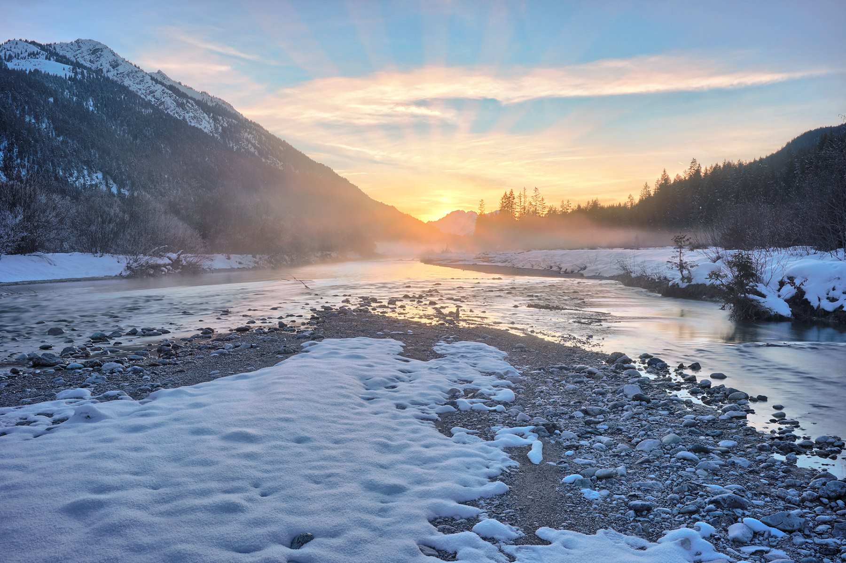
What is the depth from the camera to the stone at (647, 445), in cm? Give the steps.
Edge pixels: (636, 445), (660, 446)
Actual size across the view ≈ 28.7 cm
Size in the image = sqrt((660 - 636)^2 + (446 - 445)^2) = 24 px
Focal length ≈ 450 px
Depth = focal length * actual size / size in the image = 450 * 28.7 / 24 = 538.1 cm
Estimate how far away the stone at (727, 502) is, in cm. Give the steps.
Edge pixels: (711, 500), (747, 502)
Actual size across the view ≈ 34.1 cm
Size in the image = sqrt((747 - 711)^2 + (502 - 500)^2) = 36 px
Depth = focal length * actual size / size in the image = 450 * 34.1 / 36 = 426.2 cm
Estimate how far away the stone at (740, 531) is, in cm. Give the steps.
Edge pixels: (728, 533), (753, 533)
Actual size across the view ≈ 21.3 cm
Size in the image = 753 - 728 = 25 px
Depth = focal length * actual size / size in the image = 450 * 21.3 / 25 = 383.4 cm
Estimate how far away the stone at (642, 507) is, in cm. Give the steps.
Edge pixels: (627, 506), (653, 506)
Actual size across the view ≈ 23.9 cm
Size in the image = 653 - 627 = 26 px
Depth = focal length * actual size / size in the image = 450 * 23.9 / 26 = 413.7 cm
